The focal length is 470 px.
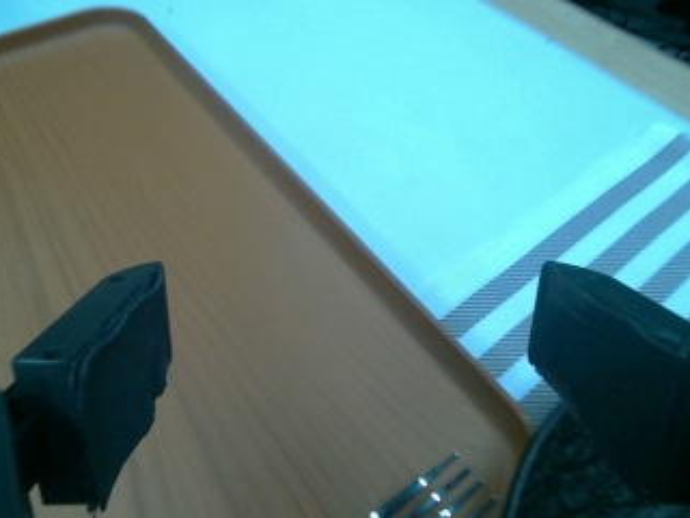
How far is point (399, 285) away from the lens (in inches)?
8.15

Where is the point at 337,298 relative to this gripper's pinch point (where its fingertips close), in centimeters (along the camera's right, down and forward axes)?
(-0.3, 1.1, 9.9)

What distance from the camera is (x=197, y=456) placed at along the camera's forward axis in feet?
0.556

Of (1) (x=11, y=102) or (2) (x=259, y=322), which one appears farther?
(1) (x=11, y=102)

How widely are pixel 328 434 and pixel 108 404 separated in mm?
124

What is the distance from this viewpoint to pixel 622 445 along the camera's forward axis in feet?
0.248

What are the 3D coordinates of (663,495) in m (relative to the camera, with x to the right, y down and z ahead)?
(0.044, 0.033, 0.069)

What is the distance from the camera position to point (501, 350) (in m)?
0.208

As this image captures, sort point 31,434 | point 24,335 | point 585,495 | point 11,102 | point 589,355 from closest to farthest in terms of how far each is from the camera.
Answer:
point 31,434, point 589,355, point 585,495, point 24,335, point 11,102

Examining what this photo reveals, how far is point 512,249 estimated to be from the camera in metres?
0.241

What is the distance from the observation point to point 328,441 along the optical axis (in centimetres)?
17.8

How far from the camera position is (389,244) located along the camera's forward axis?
0.235m

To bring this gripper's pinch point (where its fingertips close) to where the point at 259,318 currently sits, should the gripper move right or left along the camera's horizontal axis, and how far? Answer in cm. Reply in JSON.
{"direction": "left", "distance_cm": 3.7}

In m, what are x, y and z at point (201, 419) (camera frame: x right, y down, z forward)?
(-0.055, 0.062, 0.177)

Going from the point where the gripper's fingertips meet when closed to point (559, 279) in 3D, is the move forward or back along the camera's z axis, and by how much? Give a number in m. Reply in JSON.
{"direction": "back", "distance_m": 0.025}

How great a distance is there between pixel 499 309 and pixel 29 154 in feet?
0.838

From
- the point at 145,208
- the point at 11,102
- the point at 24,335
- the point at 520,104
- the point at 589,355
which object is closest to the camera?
the point at 589,355

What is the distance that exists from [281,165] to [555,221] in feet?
0.478

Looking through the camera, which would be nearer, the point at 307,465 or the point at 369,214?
the point at 307,465

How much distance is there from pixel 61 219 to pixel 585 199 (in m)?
0.274

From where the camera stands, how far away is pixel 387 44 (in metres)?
0.333

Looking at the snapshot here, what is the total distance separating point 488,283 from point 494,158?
0.287 ft

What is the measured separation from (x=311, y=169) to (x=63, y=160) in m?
0.134

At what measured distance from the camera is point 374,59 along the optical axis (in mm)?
320

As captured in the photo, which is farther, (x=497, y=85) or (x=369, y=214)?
(x=497, y=85)

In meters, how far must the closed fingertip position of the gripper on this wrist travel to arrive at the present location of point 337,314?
0.097

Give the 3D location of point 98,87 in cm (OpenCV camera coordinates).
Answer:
(-15.2, -10.6, 27.6)
